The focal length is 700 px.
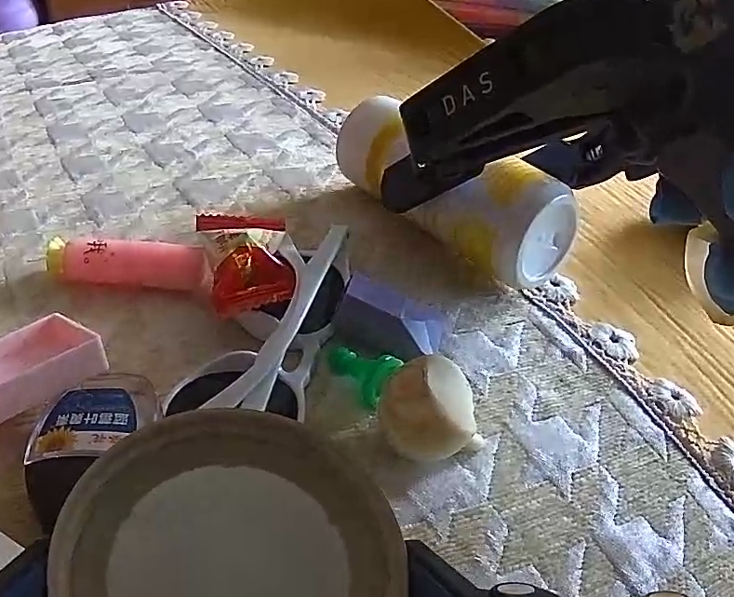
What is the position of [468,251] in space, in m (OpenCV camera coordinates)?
(0.041, -0.019, 0.277)

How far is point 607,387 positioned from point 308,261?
116mm

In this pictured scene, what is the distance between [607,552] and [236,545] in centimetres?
11.5

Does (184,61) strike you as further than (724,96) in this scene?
Yes

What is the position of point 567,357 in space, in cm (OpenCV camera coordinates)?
(7.5, 2.0, 25.2)

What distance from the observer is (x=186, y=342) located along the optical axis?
23.2 cm

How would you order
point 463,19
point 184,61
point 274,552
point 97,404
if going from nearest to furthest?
1. point 274,552
2. point 97,404
3. point 184,61
4. point 463,19

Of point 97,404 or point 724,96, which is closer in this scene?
point 724,96

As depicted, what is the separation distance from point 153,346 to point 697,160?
0.594 feet

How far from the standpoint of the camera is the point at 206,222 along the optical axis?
0.258m

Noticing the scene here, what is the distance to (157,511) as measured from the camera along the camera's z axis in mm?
129

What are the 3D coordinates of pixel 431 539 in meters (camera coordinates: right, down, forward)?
(0.019, 0.065, 0.183)

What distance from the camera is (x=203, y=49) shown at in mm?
483

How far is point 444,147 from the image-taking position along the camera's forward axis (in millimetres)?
203

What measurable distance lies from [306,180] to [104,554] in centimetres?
23.8

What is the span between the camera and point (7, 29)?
53.61 inches

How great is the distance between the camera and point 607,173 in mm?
239

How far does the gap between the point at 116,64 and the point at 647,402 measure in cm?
39.4

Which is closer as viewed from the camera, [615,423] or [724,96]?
[724,96]

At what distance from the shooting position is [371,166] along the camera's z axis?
297 millimetres

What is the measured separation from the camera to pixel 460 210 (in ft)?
0.887

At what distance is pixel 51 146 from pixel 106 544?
281 mm

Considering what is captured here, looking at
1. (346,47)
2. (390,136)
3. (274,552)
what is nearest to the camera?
(274,552)
